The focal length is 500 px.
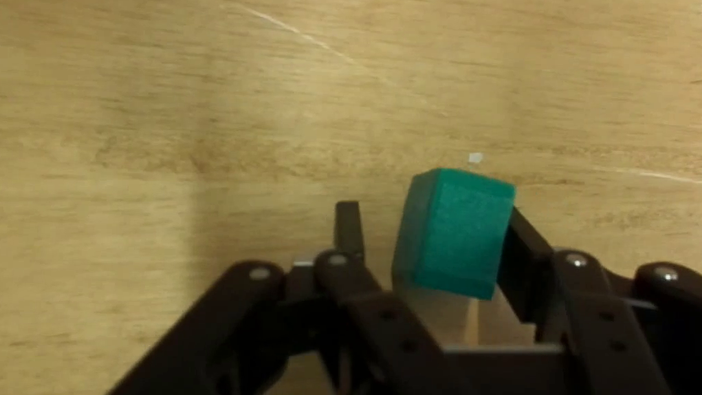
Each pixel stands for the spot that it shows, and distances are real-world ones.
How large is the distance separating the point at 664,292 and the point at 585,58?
10.3 cm

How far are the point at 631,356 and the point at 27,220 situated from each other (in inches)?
6.73

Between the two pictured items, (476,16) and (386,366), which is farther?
(476,16)

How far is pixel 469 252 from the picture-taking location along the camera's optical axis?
14.5cm

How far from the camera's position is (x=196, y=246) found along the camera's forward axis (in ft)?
0.552

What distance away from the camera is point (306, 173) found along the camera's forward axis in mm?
174

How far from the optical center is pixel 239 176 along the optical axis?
0.171 m

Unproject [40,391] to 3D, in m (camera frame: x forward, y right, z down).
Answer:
(0.161, -0.101, 0.063)

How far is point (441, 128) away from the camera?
7.09 inches

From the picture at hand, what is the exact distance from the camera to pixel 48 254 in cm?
16.2

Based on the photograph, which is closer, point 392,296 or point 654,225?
point 392,296

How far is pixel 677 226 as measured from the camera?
0.191 m

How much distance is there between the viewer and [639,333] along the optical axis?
3.72 inches

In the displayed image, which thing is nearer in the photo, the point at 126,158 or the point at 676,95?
the point at 126,158

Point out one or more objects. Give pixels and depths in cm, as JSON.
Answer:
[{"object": "green block", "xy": [468, 234], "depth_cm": 14.5}]

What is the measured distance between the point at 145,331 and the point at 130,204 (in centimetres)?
4.3

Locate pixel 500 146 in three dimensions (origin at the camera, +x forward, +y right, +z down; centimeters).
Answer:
(18.3, 5.4, -1.8)

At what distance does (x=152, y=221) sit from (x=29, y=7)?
80 millimetres
